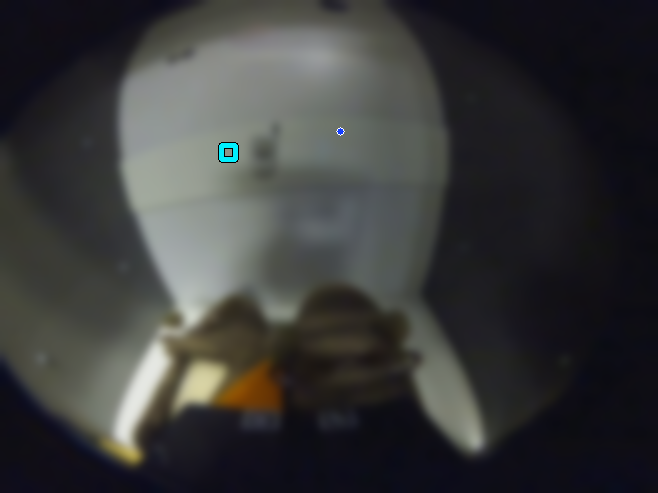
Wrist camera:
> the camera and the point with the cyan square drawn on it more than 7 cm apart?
yes
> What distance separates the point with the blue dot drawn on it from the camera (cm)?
Estimated at 16.8 cm.
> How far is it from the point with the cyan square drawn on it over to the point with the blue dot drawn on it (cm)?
~9.9 cm
